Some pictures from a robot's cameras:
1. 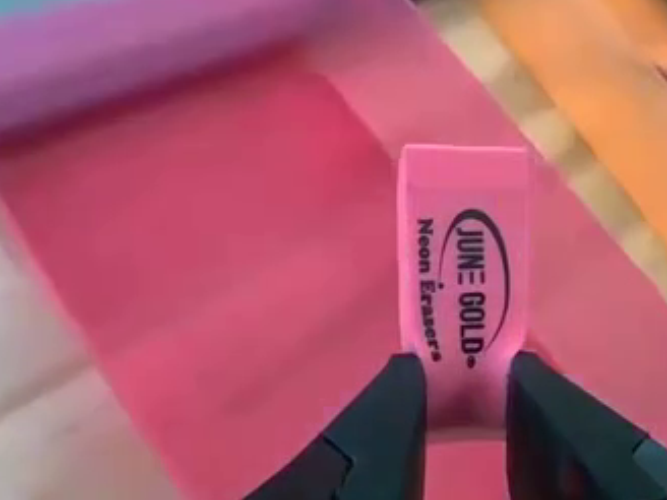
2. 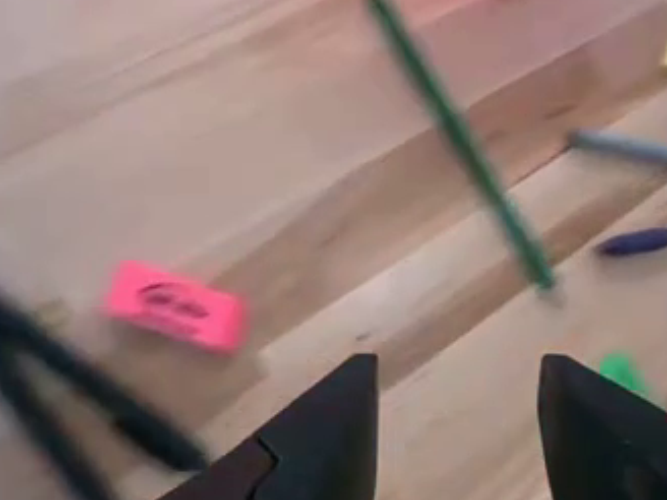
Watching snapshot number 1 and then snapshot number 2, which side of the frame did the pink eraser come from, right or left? Right.
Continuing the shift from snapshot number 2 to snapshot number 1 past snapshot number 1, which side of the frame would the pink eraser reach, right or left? Right.
